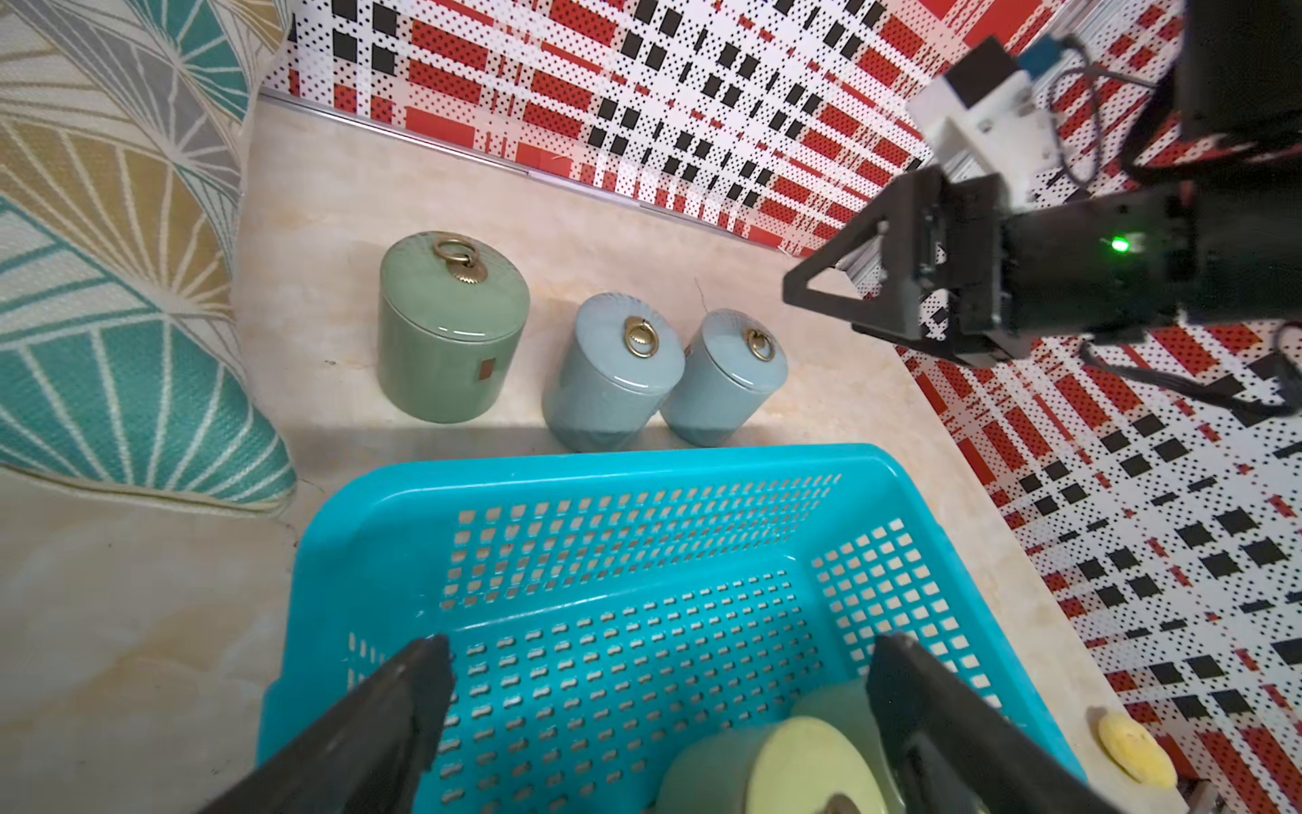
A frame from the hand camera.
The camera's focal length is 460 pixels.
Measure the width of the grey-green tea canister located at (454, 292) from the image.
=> 0.078 m
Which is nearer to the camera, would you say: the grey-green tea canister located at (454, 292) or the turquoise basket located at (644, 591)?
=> the grey-green tea canister
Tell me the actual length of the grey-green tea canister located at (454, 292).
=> 0.111 m
